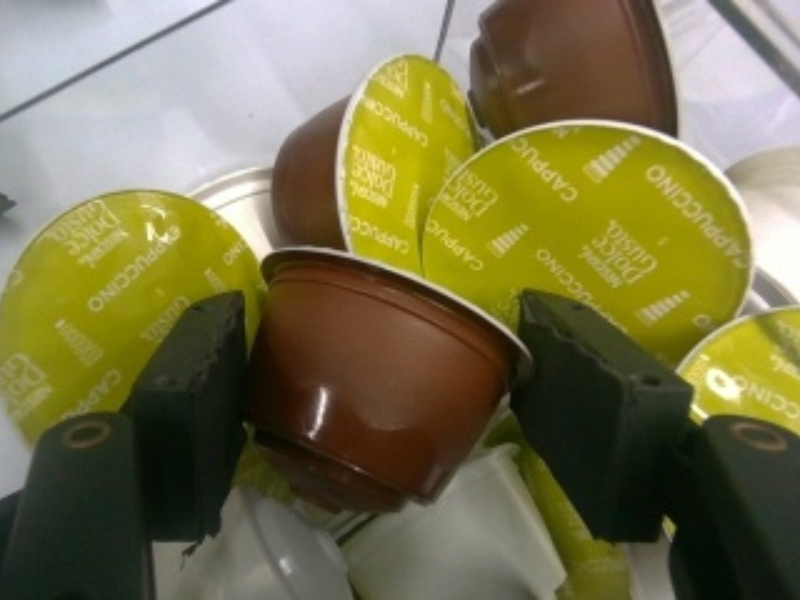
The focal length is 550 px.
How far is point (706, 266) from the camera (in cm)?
8.7
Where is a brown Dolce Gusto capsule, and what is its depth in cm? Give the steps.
Position in the image: (568, 56)
Edges: (470, 69), (668, 66)
Size in pixels = √((668 - 470)² + (69 - 66)²) = 198 px
Actual size ≈ 3.9 cm
Distance = focal length · actual size / size in pixels = 550 · 3.9 / 198 = 10.8 cm
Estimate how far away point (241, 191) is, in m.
0.12
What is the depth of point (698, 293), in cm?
8.9
